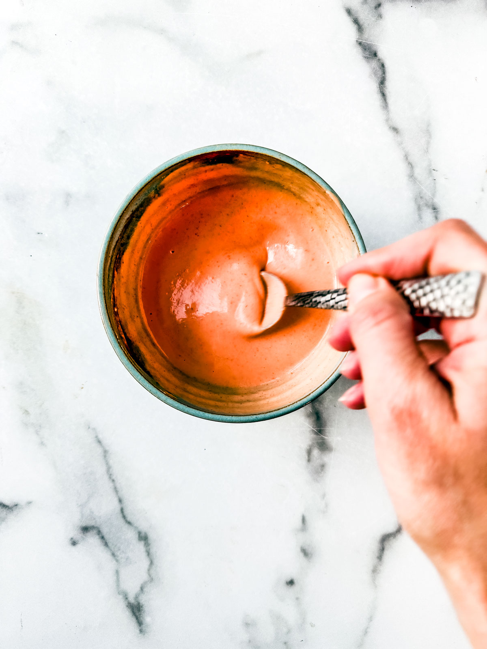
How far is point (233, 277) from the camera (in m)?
0.358
